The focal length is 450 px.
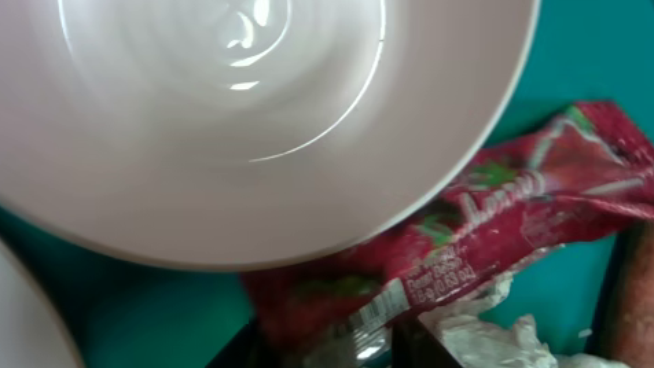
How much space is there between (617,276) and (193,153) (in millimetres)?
146

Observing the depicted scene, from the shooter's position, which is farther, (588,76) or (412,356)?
(588,76)

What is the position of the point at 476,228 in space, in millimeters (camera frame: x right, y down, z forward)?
(35, 11, 105)

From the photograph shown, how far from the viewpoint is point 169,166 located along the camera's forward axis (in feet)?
0.35

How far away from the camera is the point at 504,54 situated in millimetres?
92

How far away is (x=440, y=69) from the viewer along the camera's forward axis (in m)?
0.11

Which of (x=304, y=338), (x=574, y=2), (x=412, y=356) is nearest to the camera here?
(x=412, y=356)

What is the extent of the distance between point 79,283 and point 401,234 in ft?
0.28

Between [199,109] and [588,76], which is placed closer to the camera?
[199,109]

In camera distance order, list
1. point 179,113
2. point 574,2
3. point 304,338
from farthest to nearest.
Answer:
point 574,2, point 179,113, point 304,338

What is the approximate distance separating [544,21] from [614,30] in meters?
0.03

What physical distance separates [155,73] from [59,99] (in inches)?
1.00

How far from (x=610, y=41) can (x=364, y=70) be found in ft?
0.30

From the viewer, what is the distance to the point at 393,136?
0.11 m

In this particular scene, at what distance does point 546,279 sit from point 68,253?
14.7cm

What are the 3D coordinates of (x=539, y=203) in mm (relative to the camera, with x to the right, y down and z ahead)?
(53, 5, 109)

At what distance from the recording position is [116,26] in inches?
4.42

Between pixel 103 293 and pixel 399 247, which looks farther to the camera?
pixel 103 293

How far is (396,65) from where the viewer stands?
0.12 m

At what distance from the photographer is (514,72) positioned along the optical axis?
0.291 ft

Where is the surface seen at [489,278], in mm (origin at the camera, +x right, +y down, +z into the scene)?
(40, 23, 109)

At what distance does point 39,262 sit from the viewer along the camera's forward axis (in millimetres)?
117

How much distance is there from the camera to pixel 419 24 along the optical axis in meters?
0.12
